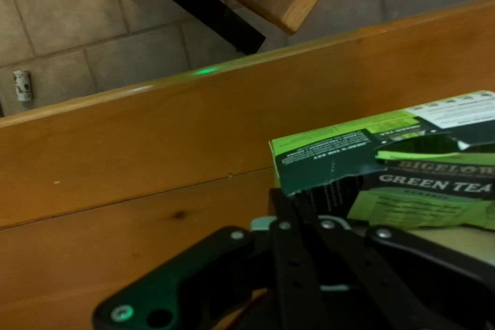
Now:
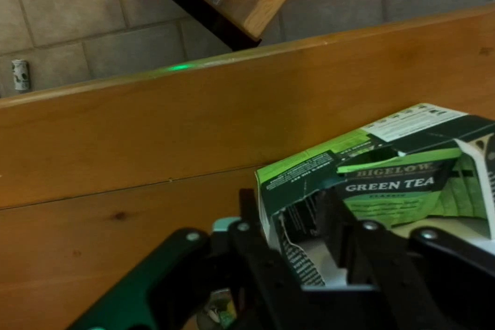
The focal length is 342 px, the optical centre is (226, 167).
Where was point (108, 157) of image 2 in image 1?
[168, 156]
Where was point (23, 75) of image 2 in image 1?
[25, 86]
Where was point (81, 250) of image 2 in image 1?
[141, 252]
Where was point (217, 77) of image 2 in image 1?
[277, 70]
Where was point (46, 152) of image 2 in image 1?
[105, 155]
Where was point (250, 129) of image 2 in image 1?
[310, 120]
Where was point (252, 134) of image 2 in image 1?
[311, 125]
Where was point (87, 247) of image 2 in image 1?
[147, 249]
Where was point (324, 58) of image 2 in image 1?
[383, 45]
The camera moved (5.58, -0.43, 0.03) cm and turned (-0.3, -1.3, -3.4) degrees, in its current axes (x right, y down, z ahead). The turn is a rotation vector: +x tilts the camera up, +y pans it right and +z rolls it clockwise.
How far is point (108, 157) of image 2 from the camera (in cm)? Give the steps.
In image 1: (168, 156)
Lens distortion: small
Corrected for the turn = (168, 156) rotated by (0.3, 1.3, 3.4) degrees = (177, 151)
Disparity in x = 177 − 108 = 69 px
Pixels from centre = 177 − 226 = -49 px
Depth = (focal length × move right − pixels from centre × move ahead) / disparity = (342 × 5.58 − (-49) × 0.03) / 69 = (1908.36 − (-1.47)) / 69 = 1909.83 / 69 = 27.7 cm
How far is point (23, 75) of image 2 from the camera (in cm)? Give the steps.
In image 1: (25, 86)
Lens distortion: small
Corrected for the turn = (25, 86) rotated by (0.3, 1.3, 3.4) degrees = (40, 74)
Disparity in x = 40 − 23 = 17 px
Pixels from centre = 40 − 226 = -186 px
Depth = (focal length × move right − pixels from centre × move ahead) / disparity = (342 × 5.58 − (-186) × 0.03) / 17 = (1908.36 − (-5.58)) / 17 = 1913.94 / 17 = 112.6 cm
